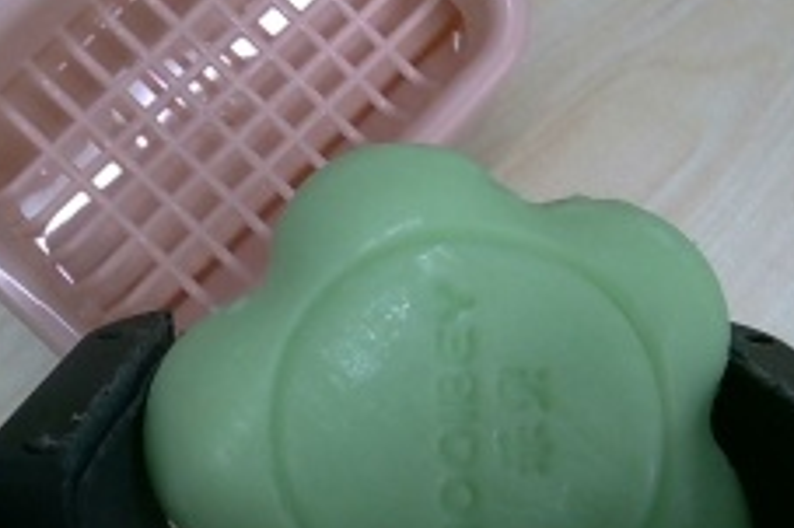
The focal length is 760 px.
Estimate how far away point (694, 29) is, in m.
0.197
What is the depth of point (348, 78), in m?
0.177
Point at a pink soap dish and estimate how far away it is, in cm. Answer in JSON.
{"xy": [194, 89], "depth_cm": 17.4}
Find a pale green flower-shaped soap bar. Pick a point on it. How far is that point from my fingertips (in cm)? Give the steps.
Where the fingertips would meet: pixel (425, 358), depth: about 11.2 cm
Pale green flower-shaped soap bar: pixel (449, 435), depth: about 7.4 cm
Ahead = object depth - fingertip depth = 7.4 - 11.2 = -3.8 cm
Right of the fingertips: about -0.1 cm
Down from the fingertips: about 0.5 cm
Total distance = sqrt(ahead^2 + right^2 + down^2) = sqrt((-3.8)^2 + (-0.1)^2 + 0.5^2) = 3.8 cm
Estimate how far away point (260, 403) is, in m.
0.073
